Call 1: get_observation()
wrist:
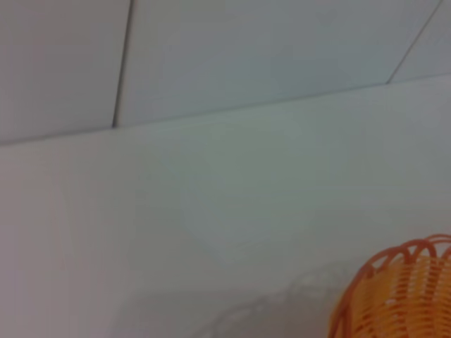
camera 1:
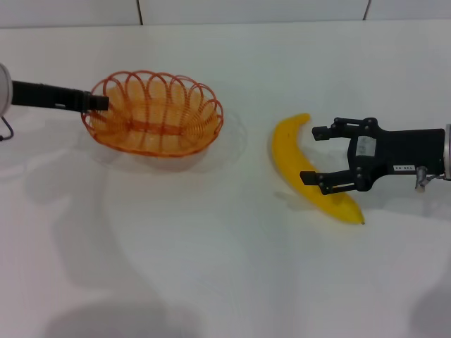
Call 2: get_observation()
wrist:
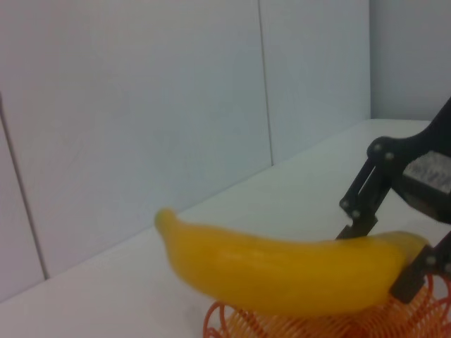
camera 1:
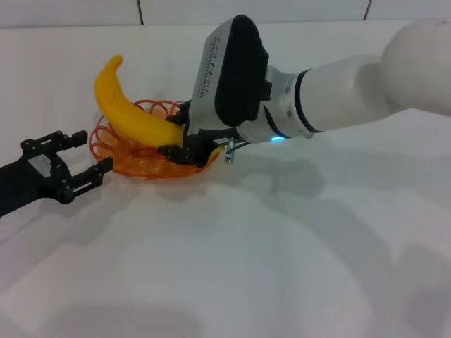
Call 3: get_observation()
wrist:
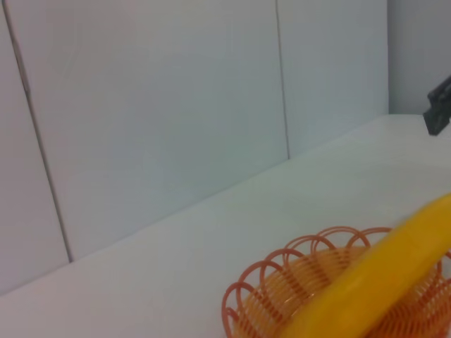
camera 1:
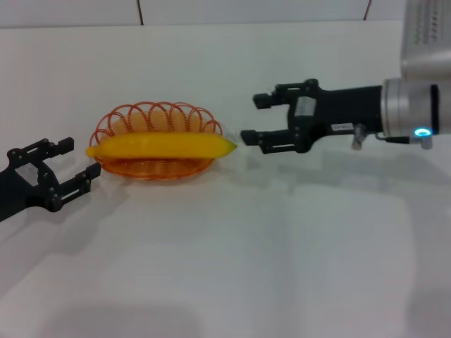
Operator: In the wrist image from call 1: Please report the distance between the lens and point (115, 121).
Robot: Roughly 38.2 cm.
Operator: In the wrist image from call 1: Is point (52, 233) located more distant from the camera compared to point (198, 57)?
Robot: no
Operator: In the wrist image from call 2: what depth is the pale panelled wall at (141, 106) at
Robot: 49.4 cm, roughly.
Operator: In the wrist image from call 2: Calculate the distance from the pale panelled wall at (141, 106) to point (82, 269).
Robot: Looks like 19.1 cm.
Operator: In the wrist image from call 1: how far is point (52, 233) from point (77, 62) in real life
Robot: Roughly 12.4 cm.
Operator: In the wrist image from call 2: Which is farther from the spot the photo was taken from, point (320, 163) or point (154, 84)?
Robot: The more distant is point (320, 163).
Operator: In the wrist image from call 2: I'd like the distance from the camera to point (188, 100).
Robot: The depth is 54.6 cm.
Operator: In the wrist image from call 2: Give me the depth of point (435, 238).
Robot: Point (435, 238) sits about 43.1 cm away.
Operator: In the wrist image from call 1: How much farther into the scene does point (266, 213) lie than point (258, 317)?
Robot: It's 7.1 cm farther away.
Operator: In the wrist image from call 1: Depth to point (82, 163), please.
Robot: Depth: 34.3 cm.
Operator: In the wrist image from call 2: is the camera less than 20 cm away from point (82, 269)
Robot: no
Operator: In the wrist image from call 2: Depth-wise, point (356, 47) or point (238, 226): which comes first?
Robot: Point (238, 226) is nearer.
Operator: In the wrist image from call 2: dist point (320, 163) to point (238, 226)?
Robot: Just about 25.1 cm.
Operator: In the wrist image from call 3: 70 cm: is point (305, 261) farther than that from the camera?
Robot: no
